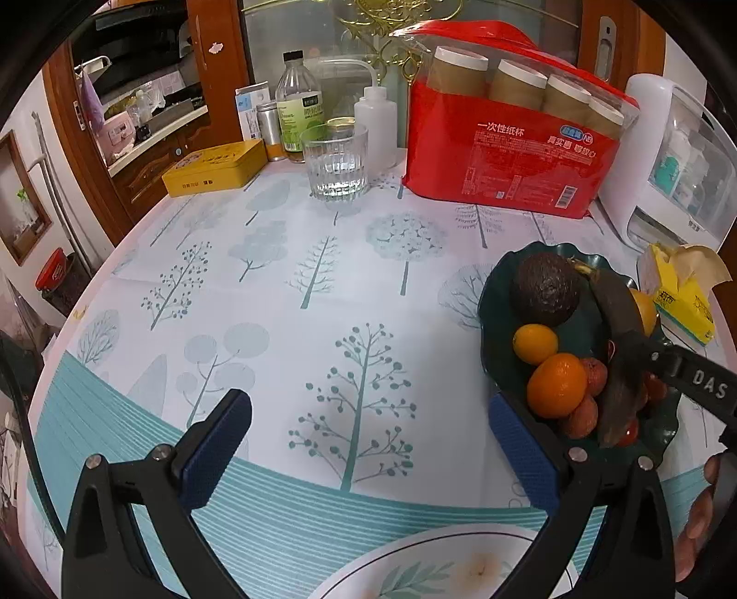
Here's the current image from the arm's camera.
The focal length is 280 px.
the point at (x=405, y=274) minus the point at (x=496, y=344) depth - 2.8 inches
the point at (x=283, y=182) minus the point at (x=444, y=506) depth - 9.3 inches
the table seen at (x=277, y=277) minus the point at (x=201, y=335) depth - 1.5 inches
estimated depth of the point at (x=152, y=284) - 10.5 inches
